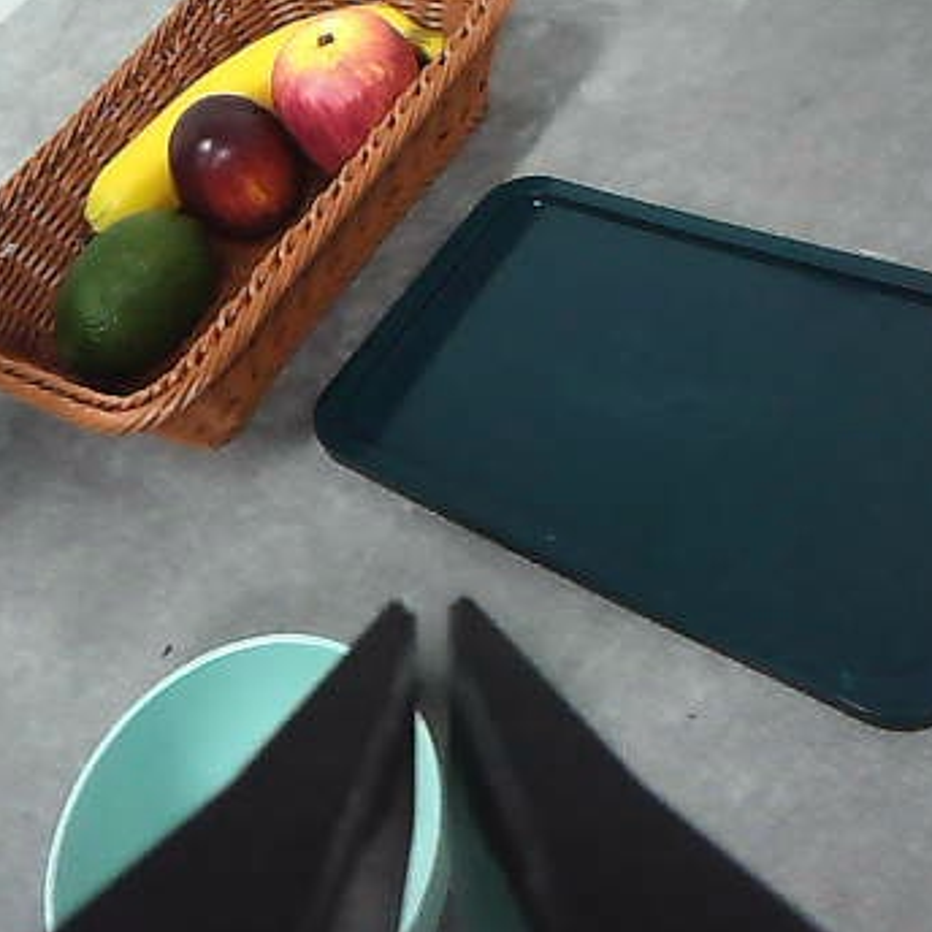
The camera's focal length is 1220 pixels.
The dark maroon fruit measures 0.06 m across.
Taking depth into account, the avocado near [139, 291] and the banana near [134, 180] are 0.09 m apart.
